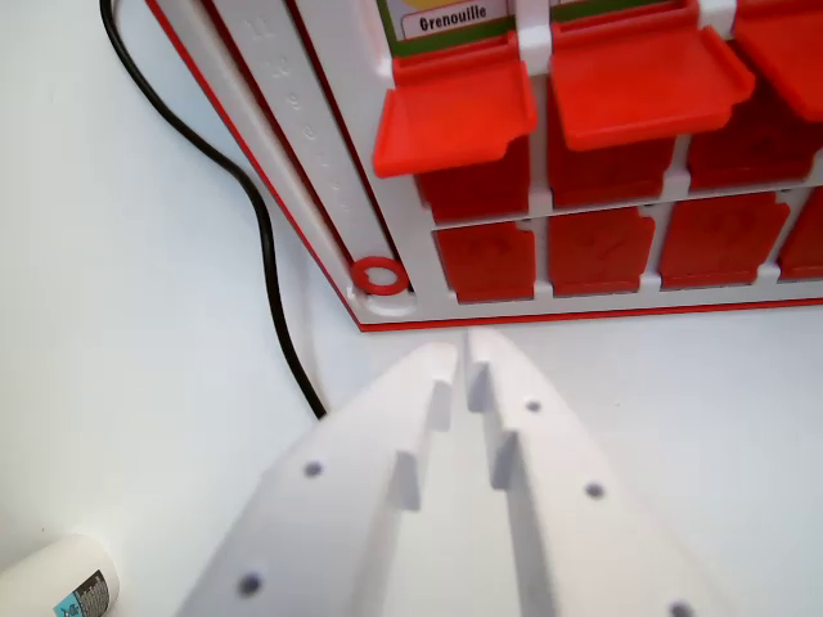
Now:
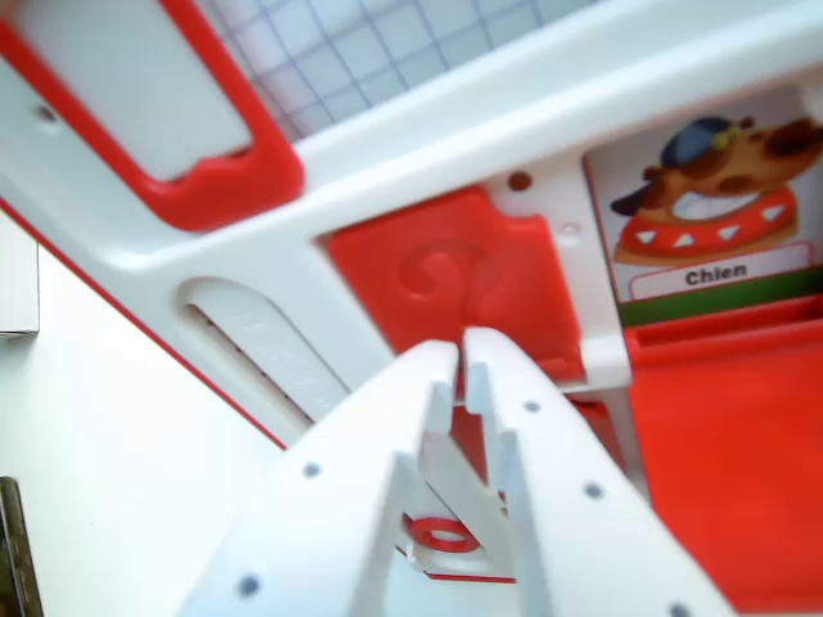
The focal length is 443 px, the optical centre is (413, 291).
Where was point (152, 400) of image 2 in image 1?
[72, 188]
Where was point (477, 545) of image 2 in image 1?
[408, 285]
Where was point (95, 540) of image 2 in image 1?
[15, 327]
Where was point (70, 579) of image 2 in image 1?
out of view
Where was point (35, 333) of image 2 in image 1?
out of view
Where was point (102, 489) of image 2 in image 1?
[19, 278]
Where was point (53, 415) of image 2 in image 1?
out of view
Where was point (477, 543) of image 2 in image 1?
[408, 282]
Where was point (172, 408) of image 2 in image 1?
[97, 195]
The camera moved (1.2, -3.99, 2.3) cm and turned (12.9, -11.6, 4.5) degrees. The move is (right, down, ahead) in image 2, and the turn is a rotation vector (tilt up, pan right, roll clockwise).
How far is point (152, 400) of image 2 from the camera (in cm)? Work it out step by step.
Match in image 1: (72, 188)
Lens distortion: small
Corrected for the turn = (72, 188) rotated by (-12.9, 11.6, -4.5) degrees = (199, 316)
Disparity in y = 316 - 400 = -84 px
Pixels from centre = 316 - 291 = 25 px
Depth = (focal length × move down - pixels from centre × move ahead) / disparity = (443 × (-3.99) - 25 × 2.3) / (-84) = (-1767.57 - 57.5) / (-84) = -1825.07 / (-84) = 21.7 cm
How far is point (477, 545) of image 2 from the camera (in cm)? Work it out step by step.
Match in image 1: (408, 285)
Lens distortion: small
Corrected for the turn = (408, 285) rotated by (-12.9, 11.6, -4.5) degrees = (504, 384)
Disparity in y = 384 - 545 = -161 px
Pixels from centre = 384 - 291 = 93 px
Depth = (focal length × move down - pixels from centre × move ahead) / disparity = (443 × (-3.99) - 93 × 2.3) / (-161) = (-1767.57 - 213.9) / (-161) = -1981.47 / (-161) = 12.3 cm
